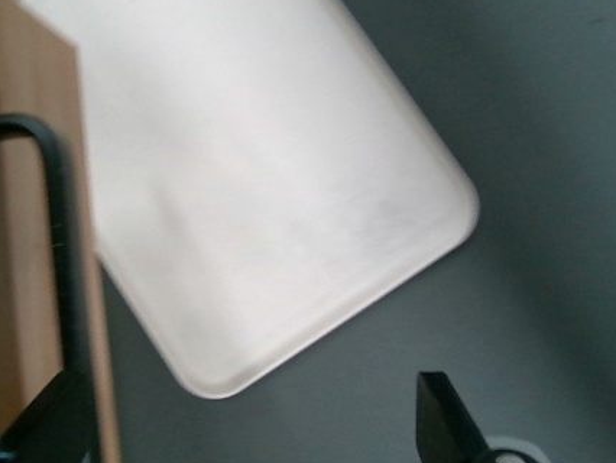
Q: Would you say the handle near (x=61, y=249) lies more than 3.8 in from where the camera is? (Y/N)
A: Y
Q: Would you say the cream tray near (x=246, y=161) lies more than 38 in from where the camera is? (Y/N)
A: N
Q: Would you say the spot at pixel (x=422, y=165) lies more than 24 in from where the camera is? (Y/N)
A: N
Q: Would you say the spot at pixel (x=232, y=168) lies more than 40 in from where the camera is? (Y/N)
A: N
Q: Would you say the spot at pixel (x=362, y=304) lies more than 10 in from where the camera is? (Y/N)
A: Y
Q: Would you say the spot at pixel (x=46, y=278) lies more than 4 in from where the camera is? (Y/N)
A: Y
